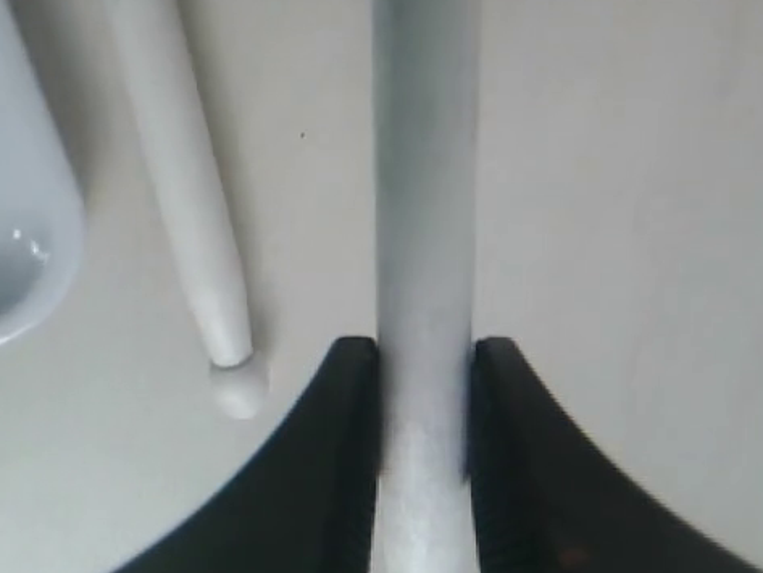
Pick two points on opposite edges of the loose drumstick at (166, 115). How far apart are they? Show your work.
Physical size ≈ 1.4 cm
Edge pixels: (136, 124), (201, 107)
Size in pixels = √((201 − 136)² + (124 − 107)²) = 67 px
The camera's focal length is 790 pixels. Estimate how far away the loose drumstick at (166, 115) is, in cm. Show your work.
Distance from the camera = focal length × physical size ÷ size in pixels = 790 × 1.4 ÷ 67 = 16.5 cm
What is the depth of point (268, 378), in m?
0.211
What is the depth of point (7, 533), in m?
0.206
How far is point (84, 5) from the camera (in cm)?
16.7
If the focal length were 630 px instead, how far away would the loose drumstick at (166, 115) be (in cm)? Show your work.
Distance from the camera = focal length × physical size ÷ size in pixels = 630 × 1.4 ÷ 67 = 13.2 cm
